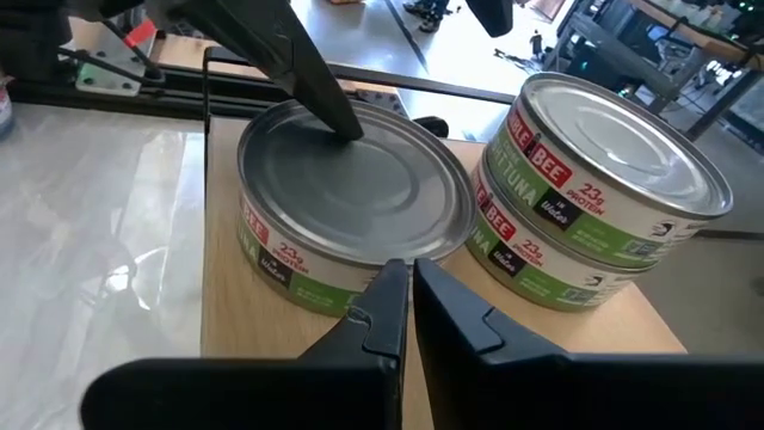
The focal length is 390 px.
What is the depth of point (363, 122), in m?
0.153
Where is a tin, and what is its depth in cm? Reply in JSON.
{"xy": [568, 282], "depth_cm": 14.7}
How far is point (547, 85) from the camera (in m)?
0.163
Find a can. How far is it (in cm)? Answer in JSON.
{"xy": [605, 177], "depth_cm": 12.0}
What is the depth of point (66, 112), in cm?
36.9
